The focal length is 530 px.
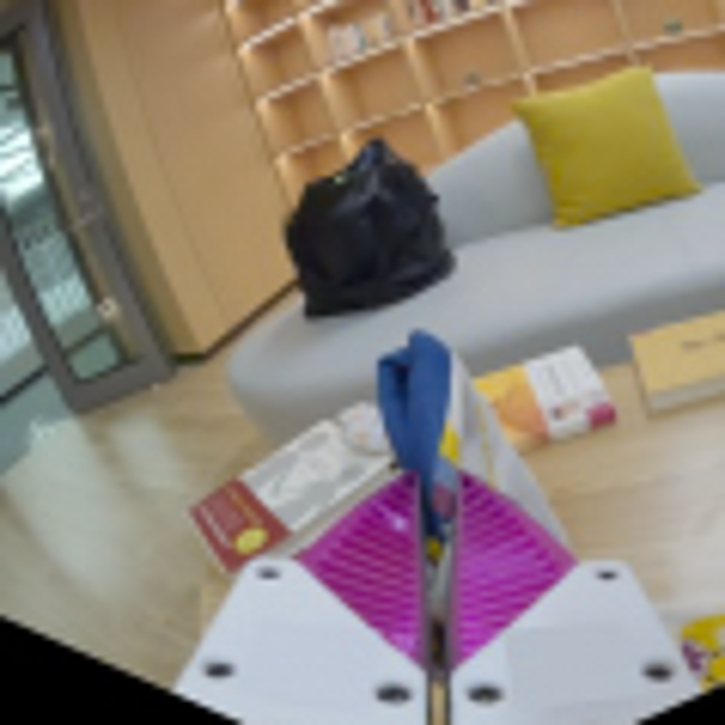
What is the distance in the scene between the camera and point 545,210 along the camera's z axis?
1.343 meters

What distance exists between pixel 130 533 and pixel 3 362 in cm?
220.9

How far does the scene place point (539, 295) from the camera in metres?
0.963

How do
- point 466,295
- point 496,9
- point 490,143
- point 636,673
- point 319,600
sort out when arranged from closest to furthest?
point 636,673
point 319,600
point 466,295
point 490,143
point 496,9

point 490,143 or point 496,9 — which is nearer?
point 490,143

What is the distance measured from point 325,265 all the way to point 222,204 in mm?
1762

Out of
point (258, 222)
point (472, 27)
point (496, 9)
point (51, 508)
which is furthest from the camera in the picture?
point (258, 222)

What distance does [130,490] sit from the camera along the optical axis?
175.7 centimetres

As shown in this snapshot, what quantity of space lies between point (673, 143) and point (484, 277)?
2.102 feet

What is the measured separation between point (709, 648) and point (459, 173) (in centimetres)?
139.2

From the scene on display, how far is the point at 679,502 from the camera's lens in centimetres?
38.5

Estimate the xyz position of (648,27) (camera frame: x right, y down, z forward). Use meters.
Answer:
(1.416, -1.659, 2.004)

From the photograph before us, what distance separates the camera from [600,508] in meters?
0.425

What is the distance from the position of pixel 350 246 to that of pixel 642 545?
0.909 metres

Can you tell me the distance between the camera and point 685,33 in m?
1.870

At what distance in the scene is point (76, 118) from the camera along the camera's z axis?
82.89 inches

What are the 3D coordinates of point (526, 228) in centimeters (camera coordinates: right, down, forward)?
(44.4, -35.9, 136.6)

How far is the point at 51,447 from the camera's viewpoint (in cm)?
238.7

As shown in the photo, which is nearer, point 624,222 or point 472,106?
point 624,222

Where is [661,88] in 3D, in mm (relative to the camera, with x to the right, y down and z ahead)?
(819, -743, 1164)

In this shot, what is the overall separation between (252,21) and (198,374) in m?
2.122

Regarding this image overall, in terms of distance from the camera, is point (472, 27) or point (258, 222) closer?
point (472, 27)

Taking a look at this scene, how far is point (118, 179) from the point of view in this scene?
7.250 feet
